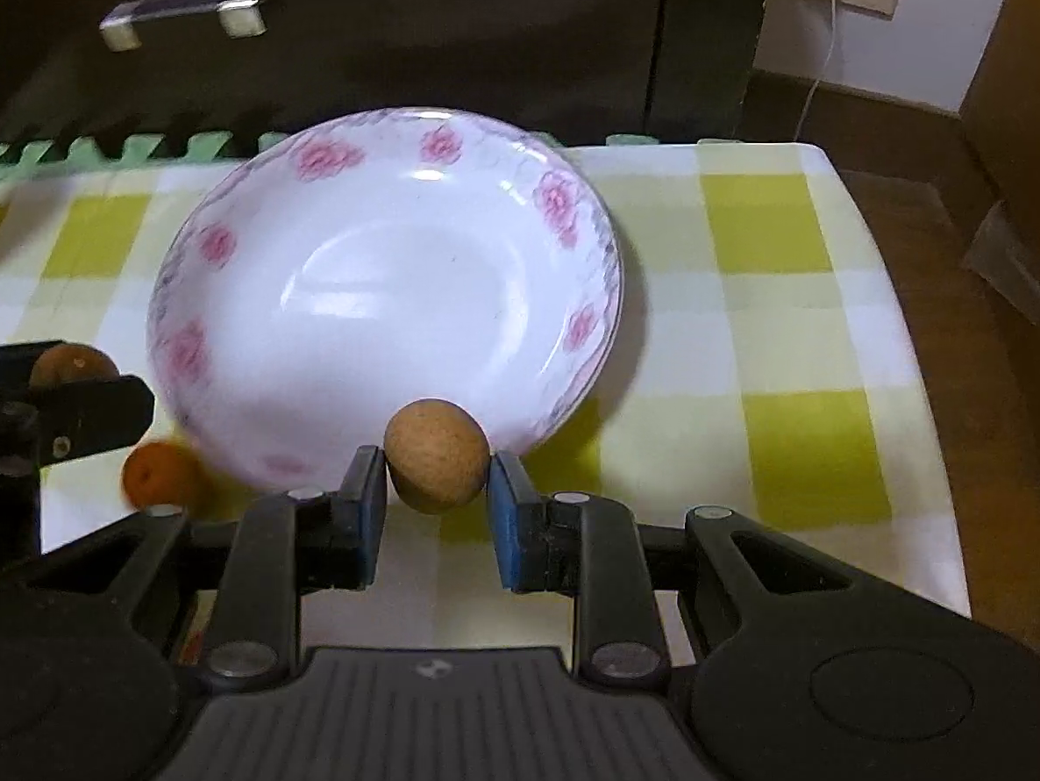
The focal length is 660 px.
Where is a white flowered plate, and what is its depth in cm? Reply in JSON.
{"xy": [385, 261], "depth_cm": 28.2}
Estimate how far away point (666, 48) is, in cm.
27.4
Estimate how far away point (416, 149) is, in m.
0.298
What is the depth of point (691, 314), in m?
0.256
